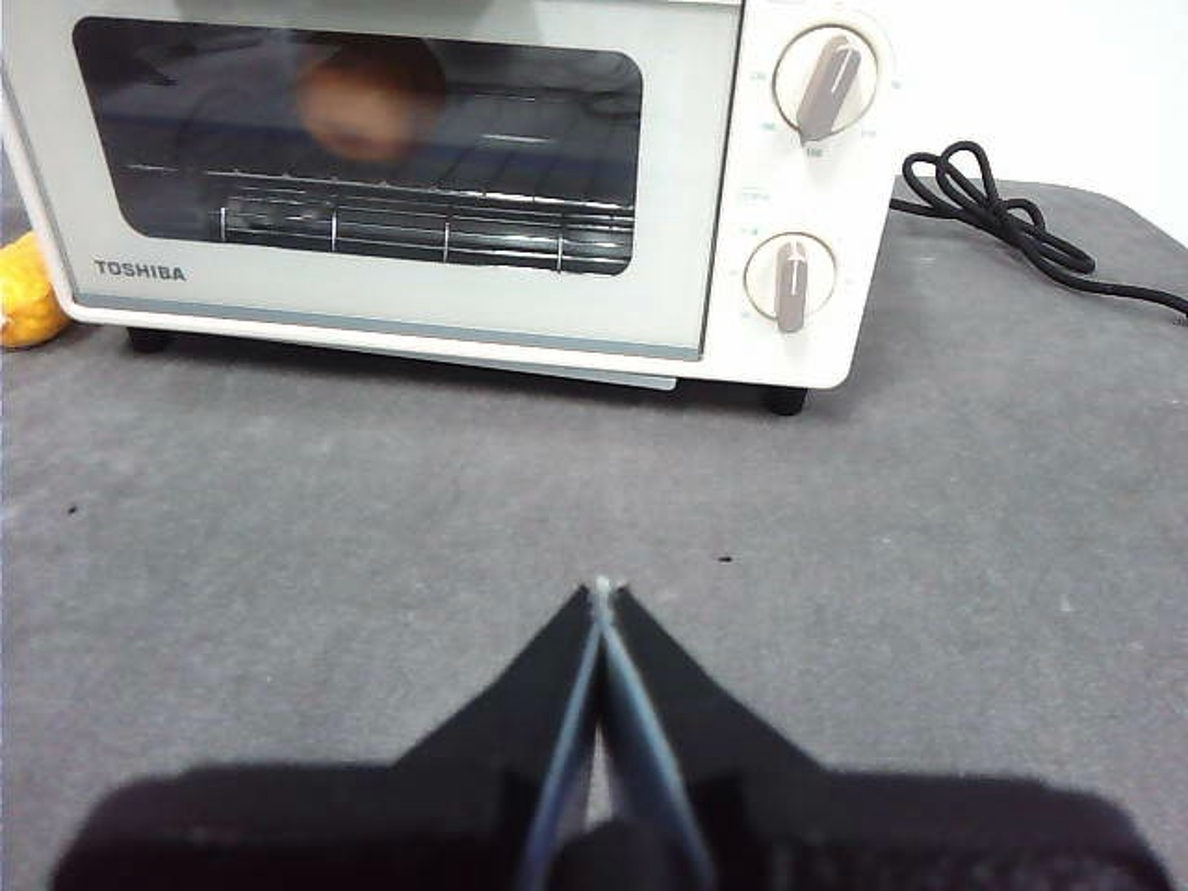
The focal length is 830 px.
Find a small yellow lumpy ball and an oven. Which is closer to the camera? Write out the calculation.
Small yellow lumpy ball: at (34, 316), depth ≈ 39.7 cm
Oven: at (613, 190), depth ≈ 33.3 cm
Comparison: 33.3 < 39.7
Answer: oven
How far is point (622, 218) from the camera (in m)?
0.339
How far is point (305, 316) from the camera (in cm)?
37.8
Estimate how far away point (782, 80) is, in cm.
29.9
